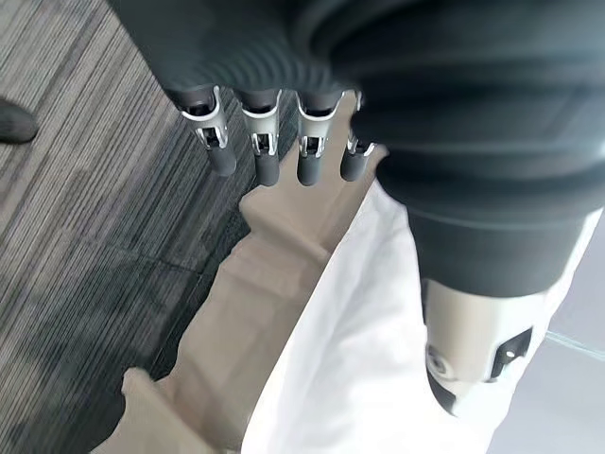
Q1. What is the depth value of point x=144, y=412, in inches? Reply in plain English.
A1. The scene depth at point x=144, y=412 is 15.2 inches.

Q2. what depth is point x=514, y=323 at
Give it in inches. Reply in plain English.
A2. In this image, the depth of point x=514, y=323 is roughly 2.4 inches.

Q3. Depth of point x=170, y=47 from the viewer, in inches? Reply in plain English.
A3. Point x=170, y=47 sits 2.8 inches from the camera.

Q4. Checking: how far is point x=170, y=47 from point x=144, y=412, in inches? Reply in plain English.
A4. The Euclidean distance from point x=170, y=47 to point x=144, y=412 measures 17.7 inches.

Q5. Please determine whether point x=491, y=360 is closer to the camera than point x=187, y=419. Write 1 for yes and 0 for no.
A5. 1

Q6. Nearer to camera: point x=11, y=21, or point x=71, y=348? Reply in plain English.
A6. In the depth comparison of point x=11, y=21 and point x=71, y=348, the closer one is point x=11, y=21.

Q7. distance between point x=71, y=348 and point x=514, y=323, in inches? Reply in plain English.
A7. The segment joining point x=71, y=348 and point x=514, y=323 has a length of 30.3 inches.

